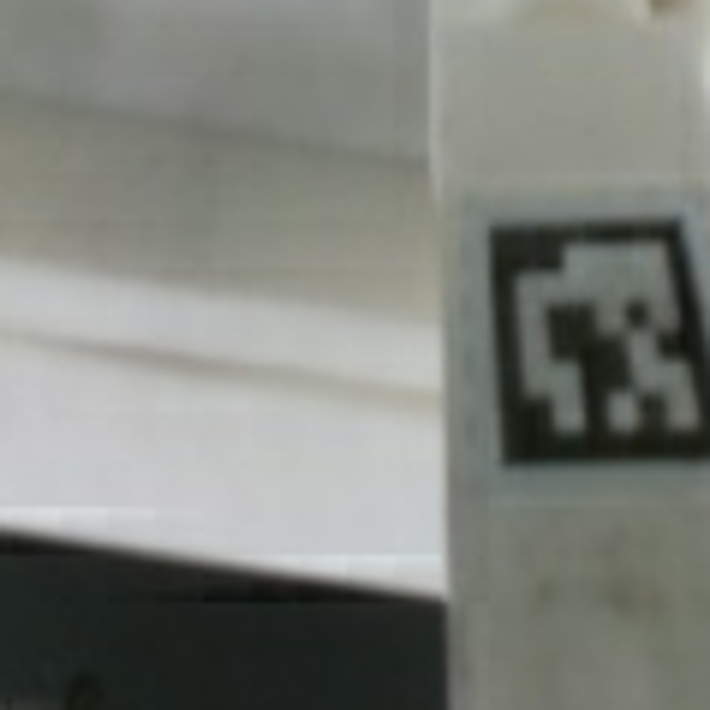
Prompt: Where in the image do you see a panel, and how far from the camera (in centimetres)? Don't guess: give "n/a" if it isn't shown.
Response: (74, 199), 14.7 centimetres

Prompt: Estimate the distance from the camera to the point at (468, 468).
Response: 8.0 centimetres

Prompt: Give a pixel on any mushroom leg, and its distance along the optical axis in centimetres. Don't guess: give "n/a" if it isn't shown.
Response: n/a

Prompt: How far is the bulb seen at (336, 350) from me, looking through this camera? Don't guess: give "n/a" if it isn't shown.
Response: n/a

